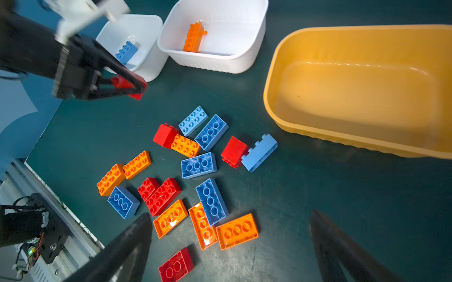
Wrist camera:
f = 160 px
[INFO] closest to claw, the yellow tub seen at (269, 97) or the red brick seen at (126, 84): The yellow tub.
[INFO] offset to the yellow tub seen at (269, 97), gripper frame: Right 2.7 inches, up 0.9 inches, forward 7.7 inches.
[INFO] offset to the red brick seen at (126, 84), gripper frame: Left 6.1 inches, up 1.7 inches, forward 7.5 inches.
